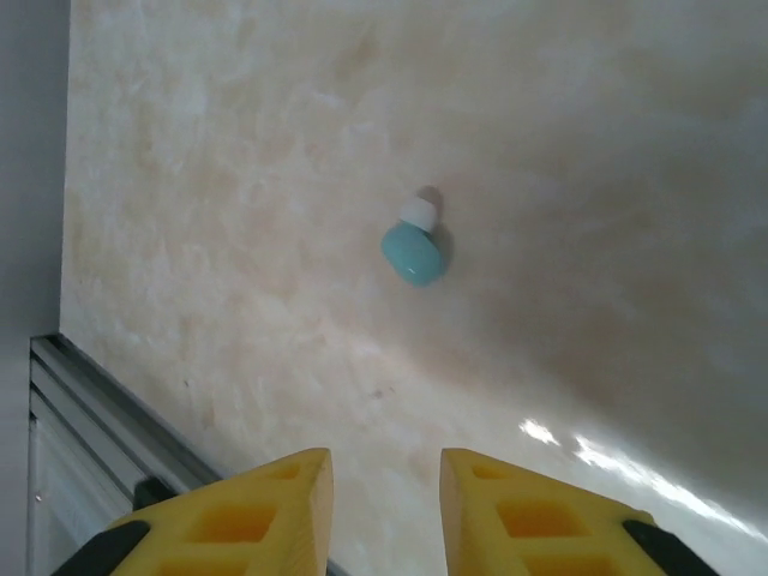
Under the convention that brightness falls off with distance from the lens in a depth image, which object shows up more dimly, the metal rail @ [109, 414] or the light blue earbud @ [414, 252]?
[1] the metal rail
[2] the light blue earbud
1
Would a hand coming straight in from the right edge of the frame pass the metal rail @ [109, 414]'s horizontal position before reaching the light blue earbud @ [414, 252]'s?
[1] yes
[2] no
2
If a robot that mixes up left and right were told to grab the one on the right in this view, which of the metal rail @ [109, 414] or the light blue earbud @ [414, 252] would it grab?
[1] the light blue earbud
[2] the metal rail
2
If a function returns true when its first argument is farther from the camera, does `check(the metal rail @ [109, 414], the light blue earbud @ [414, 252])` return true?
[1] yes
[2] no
1
